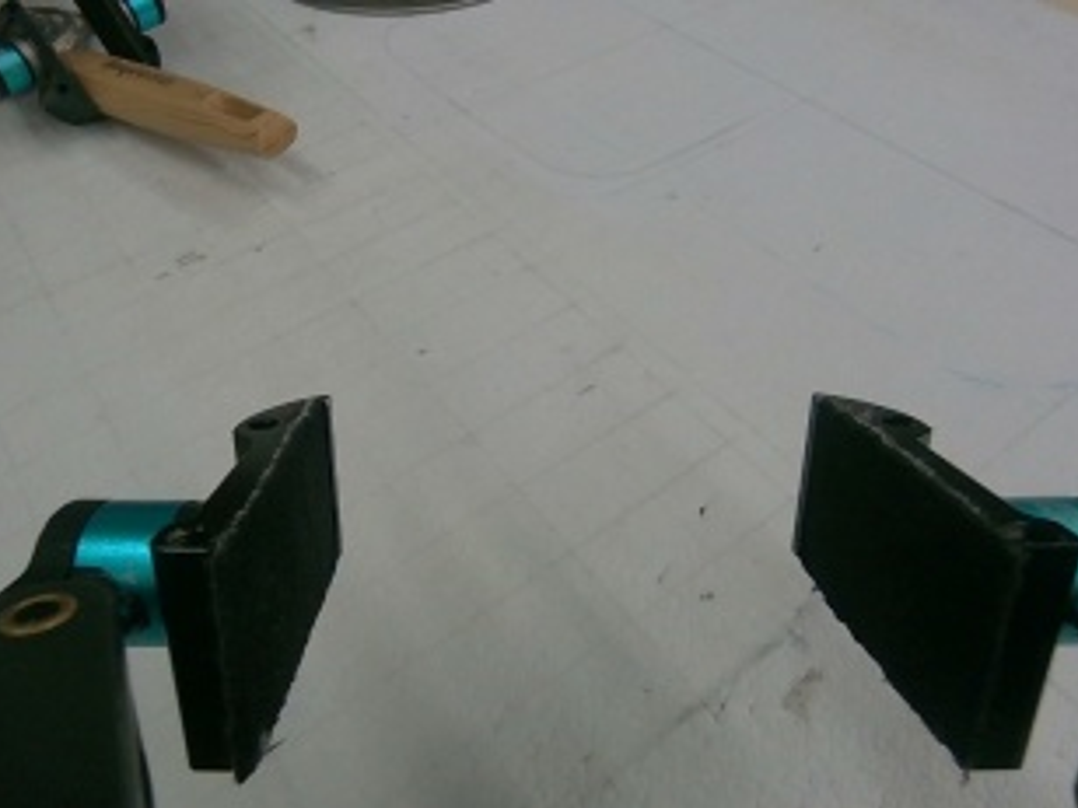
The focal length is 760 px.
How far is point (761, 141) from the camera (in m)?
0.26
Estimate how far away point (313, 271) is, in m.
0.22
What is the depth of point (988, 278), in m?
0.21
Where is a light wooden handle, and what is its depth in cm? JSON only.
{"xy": [141, 96], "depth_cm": 25.0}
